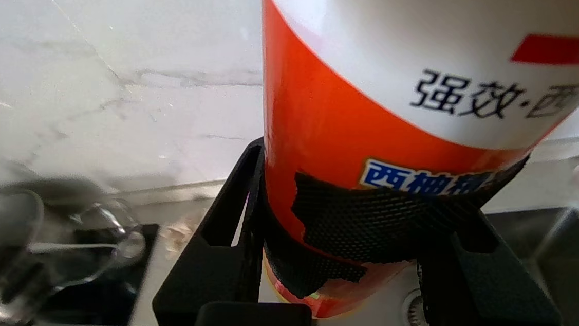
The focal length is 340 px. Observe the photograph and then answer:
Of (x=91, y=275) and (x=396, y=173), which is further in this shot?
(x=91, y=275)

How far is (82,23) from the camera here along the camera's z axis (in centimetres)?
44.1

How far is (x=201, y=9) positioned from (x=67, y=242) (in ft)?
1.855

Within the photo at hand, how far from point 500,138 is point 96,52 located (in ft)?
1.751

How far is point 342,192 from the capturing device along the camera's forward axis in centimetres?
7.1

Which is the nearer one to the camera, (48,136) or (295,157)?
(295,157)

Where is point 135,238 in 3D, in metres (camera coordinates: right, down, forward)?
(-0.313, 0.156, 0.700)

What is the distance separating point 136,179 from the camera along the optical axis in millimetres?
728

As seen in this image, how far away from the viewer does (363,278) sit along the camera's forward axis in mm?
99

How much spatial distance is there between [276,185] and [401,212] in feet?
0.106

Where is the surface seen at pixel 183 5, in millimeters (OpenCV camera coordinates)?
(-128, -192, 412)

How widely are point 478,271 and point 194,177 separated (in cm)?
67.9

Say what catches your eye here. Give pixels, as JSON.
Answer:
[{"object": "orange-and-white detergent bottle", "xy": [386, 77]}, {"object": "clear glass container", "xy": [7, 231]}]

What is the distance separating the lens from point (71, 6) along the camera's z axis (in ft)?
1.395

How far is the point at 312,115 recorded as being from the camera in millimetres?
63

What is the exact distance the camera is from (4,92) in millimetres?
542

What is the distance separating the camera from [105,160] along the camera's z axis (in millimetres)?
674
